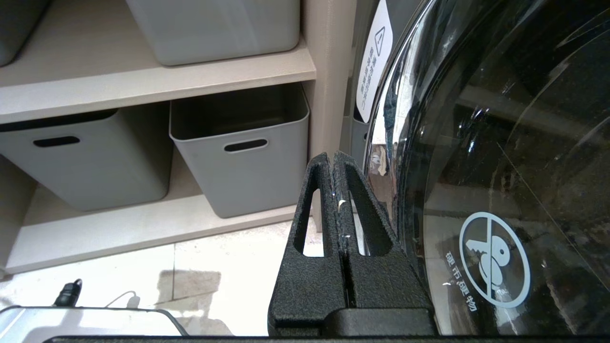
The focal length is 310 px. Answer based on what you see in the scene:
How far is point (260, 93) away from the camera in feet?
2.67

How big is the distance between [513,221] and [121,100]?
497mm

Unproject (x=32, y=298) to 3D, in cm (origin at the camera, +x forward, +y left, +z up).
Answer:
(68.6, 61.7, -28.3)

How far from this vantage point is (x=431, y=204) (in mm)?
223

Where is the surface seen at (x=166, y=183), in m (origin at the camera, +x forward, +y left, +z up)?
(0.794, 0.364, -0.027)

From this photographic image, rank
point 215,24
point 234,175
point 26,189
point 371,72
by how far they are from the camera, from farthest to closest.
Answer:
point 26,189 > point 234,175 > point 215,24 > point 371,72

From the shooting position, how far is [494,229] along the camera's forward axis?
0.17 m

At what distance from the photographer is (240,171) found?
2.102ft

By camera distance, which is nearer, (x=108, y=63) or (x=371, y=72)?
(x=371, y=72)

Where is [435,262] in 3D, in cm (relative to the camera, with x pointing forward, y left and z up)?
(22.8, -9.6, -6.6)

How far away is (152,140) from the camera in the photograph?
72.4 cm

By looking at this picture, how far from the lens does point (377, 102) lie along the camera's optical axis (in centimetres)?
25.9

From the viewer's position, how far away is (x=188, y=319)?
0.66 meters

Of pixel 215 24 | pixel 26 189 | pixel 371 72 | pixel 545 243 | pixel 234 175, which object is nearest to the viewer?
pixel 545 243

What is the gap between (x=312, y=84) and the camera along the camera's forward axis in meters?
0.53

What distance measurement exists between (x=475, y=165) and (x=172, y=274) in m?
0.73

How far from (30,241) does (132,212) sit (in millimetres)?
229

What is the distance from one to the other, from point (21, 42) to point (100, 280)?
1.682ft

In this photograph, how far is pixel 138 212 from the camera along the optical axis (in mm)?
780

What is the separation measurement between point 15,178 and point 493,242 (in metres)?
1.00

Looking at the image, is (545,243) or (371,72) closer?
(545,243)

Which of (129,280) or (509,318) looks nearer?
(509,318)

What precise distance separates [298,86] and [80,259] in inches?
25.97
